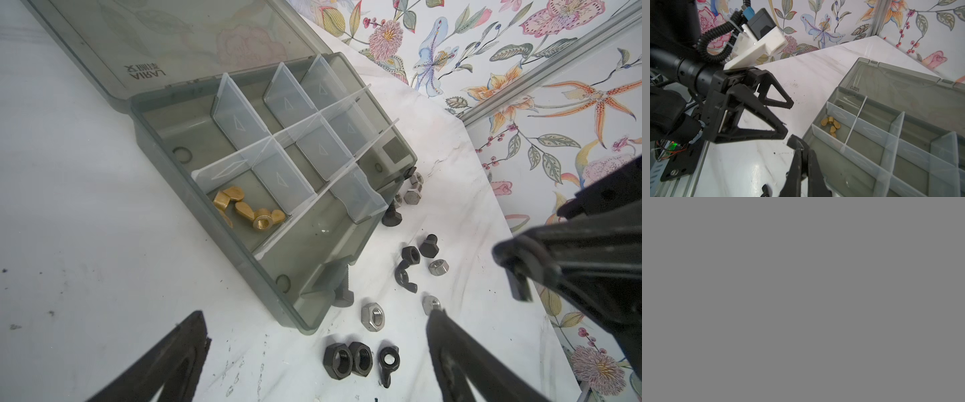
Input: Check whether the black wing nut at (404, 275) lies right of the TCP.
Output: Yes.
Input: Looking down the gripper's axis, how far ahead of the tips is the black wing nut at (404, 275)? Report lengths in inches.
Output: 6.4 in.
